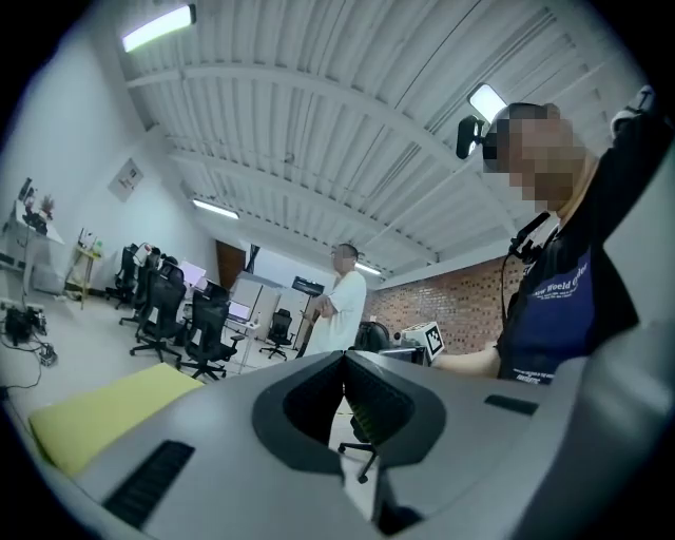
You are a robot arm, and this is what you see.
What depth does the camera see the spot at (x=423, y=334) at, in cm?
roughly 28.7 cm
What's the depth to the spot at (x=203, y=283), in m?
roughly 2.375 m
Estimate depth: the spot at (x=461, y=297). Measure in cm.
roughly 205.0 cm
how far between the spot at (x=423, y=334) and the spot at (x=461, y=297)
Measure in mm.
roughly 2426 mm
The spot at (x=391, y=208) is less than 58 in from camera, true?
nope
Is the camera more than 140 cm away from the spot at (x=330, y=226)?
yep
